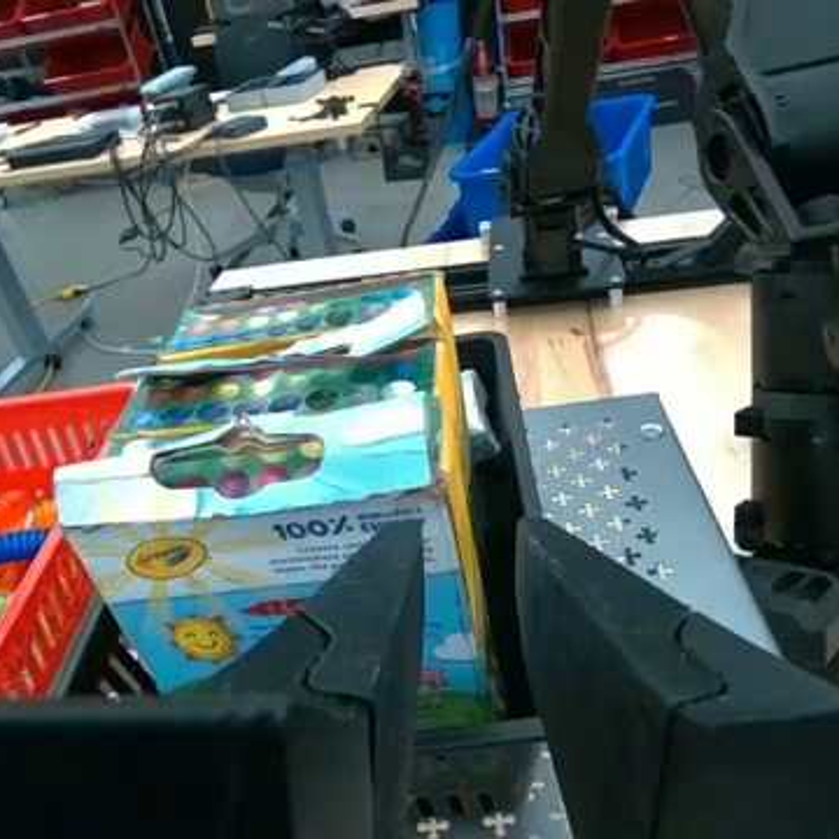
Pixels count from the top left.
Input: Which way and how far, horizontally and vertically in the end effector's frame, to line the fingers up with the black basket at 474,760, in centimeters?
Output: right by 0.3 centimeters; down by 5.5 centimeters
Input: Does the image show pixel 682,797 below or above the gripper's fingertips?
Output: below
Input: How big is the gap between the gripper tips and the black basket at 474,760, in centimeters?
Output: around 5.8 centimeters
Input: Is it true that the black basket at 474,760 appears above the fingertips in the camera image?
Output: no
